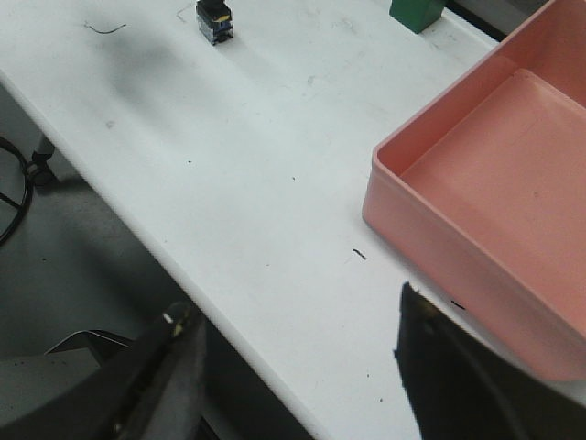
Sideways distance, fingertips to the pink bin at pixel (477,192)? I need it in millimetres. -> 185 mm right
What distance along the pointing axis separates the jaws from the pink bin? I need it in millimetres. -> 342 mm
